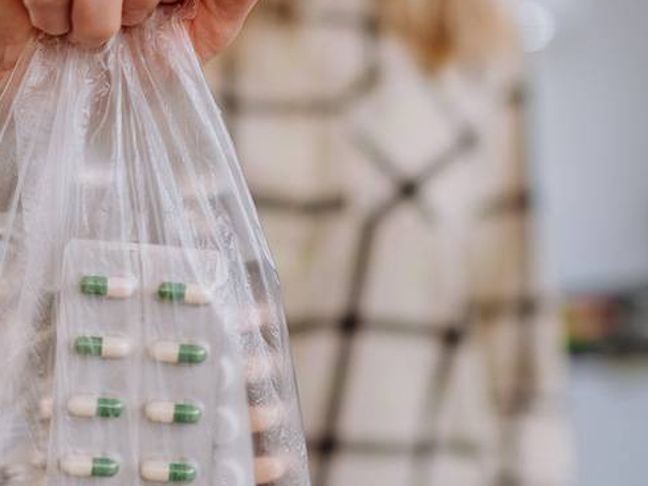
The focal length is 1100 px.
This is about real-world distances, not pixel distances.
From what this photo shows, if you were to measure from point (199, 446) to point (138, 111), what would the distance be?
12cm

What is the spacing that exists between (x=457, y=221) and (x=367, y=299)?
12cm

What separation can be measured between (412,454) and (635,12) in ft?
6.41

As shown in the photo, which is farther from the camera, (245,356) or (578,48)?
(578,48)

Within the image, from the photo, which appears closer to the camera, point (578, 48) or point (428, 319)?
point (428, 319)

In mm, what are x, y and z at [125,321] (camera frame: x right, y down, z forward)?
(-63, 25, 343)

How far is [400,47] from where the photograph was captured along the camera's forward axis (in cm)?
98

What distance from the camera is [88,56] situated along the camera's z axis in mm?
362

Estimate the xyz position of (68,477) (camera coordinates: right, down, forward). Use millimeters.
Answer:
(-79, 72, 335)

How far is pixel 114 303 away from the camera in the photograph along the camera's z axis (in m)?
0.34

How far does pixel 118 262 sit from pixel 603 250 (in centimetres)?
235

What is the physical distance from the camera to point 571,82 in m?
2.54

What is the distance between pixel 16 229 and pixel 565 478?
2.44 feet

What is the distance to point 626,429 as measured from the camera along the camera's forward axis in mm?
1981

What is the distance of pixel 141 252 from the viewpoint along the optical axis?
349 millimetres

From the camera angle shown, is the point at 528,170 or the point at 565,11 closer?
the point at 528,170

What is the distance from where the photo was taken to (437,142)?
967 millimetres

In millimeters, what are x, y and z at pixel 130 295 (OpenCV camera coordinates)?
(-61, 17, 343)

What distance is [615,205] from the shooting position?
8.51ft

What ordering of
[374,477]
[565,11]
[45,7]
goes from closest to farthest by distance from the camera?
[45,7], [374,477], [565,11]

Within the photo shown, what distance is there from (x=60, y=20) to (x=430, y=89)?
0.67 metres

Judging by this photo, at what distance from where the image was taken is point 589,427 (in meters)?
1.95

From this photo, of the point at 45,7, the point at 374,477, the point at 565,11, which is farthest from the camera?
the point at 565,11
